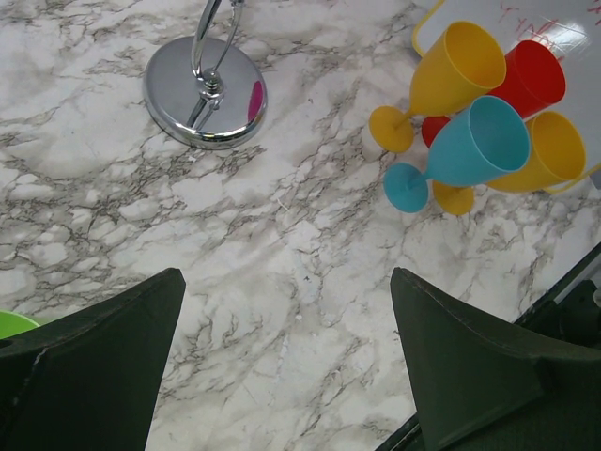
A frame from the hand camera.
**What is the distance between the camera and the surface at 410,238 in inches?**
20.0 in

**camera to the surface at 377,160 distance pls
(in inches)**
20.5 in

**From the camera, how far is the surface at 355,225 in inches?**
19.1 in

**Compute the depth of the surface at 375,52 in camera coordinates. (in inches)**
22.5 in

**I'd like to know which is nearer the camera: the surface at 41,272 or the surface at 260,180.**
the surface at 41,272

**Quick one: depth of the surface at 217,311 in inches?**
15.8 in

